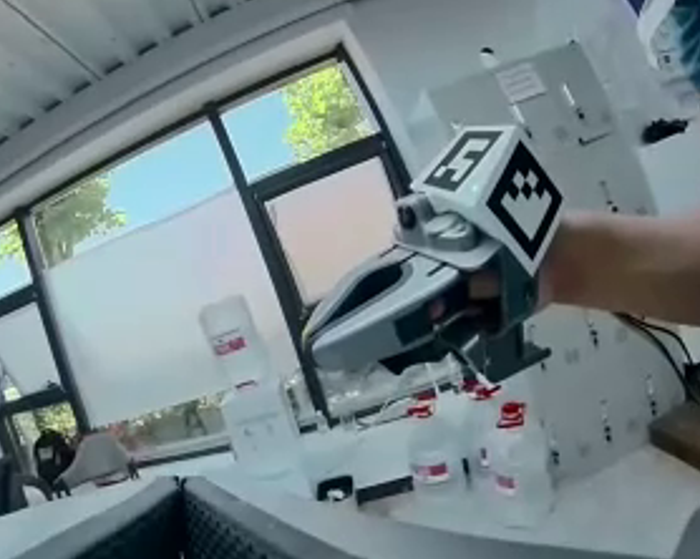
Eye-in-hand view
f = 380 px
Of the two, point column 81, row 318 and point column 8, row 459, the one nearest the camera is point column 8, row 459.
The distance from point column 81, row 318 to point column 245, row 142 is 2.12 m.
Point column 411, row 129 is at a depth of 2.65 m.
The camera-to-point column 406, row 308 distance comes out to 0.26 m.
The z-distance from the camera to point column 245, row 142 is 2.89 m.
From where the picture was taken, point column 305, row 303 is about 2.95 m away.
